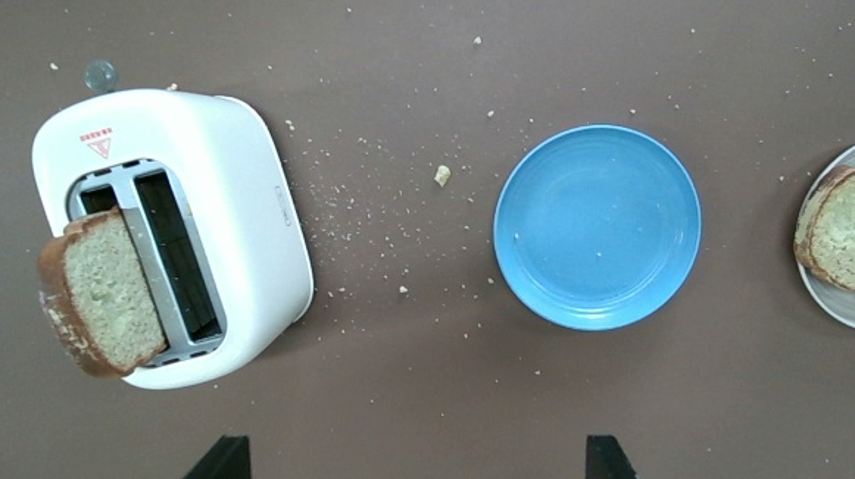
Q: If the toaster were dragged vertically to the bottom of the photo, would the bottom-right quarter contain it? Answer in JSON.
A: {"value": "no"}
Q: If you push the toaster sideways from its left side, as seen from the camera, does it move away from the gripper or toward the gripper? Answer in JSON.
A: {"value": "toward the gripper"}
